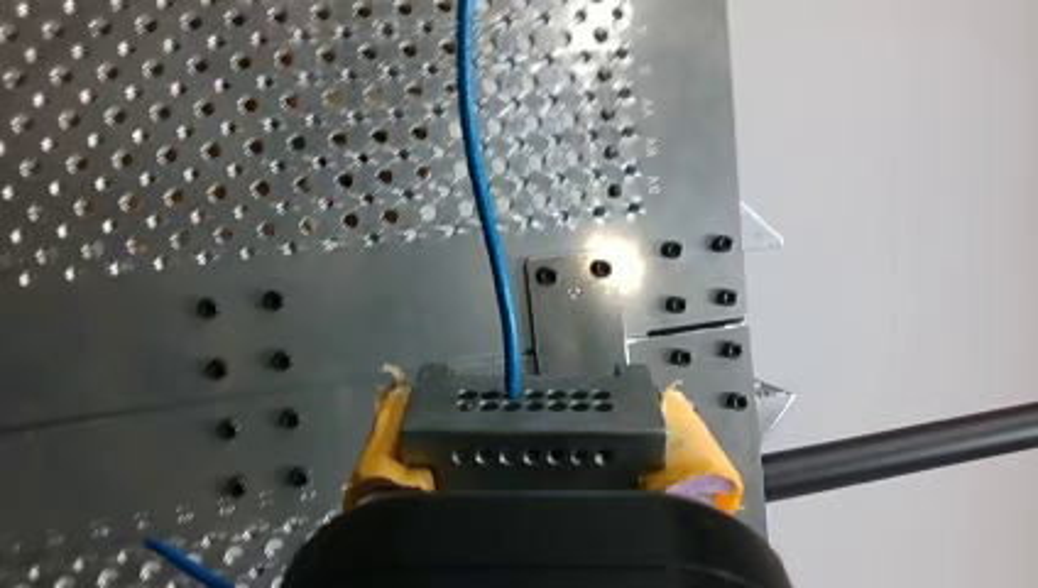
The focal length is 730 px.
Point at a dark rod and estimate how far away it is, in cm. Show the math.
Location: (909, 447)
Edge pixels: (897, 430), (906, 473)
Apparent size = √((906 − 897)² + (473 − 430)²) = 44 px
True size ≈ 2.8 cm
Distance from the camera = focal length × true size / apparent size = 730 × 2.8 / 44 = 46.5 cm
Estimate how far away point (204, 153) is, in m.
0.36
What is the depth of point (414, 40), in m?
0.37
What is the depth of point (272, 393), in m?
0.37
